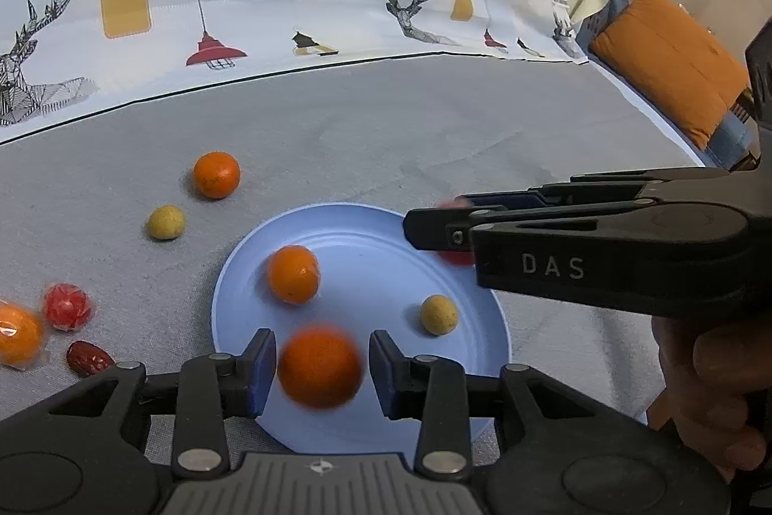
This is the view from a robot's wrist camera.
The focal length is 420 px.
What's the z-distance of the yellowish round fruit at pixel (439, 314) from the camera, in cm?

Its depth is about 28.2 centimetres.

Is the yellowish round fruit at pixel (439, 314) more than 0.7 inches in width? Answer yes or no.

yes

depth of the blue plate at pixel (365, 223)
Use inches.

Its depth is about 12.8 inches.

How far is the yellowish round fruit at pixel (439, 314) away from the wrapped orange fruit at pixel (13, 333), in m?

About 0.278 metres apart.

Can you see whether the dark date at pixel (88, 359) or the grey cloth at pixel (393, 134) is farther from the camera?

The grey cloth.

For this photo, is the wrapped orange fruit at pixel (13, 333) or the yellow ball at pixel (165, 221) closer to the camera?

Going with the wrapped orange fruit.

